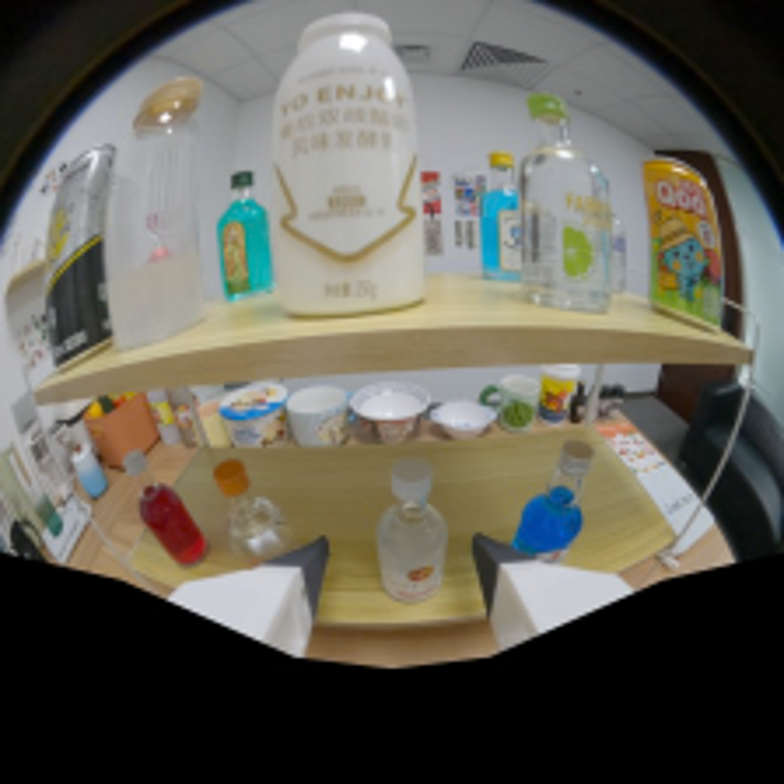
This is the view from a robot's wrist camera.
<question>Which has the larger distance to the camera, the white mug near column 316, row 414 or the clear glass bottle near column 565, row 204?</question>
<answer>The white mug, by depth.</answer>
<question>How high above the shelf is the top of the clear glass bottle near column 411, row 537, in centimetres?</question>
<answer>Its top is 9.8 centimeters up.</answer>
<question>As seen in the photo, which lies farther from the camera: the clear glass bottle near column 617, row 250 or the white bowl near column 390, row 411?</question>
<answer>The white bowl is more distant.</answer>
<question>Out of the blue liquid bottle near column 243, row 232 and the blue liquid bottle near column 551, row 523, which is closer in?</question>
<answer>the blue liquid bottle near column 551, row 523</answer>
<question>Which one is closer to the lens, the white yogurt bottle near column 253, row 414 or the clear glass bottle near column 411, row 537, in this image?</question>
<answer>The clear glass bottle is closer.</answer>
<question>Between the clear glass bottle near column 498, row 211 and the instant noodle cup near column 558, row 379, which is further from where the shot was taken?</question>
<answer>The instant noodle cup is further away.</answer>
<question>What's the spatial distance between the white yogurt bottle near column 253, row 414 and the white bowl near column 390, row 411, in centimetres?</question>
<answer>roughly 25.5 centimeters</answer>
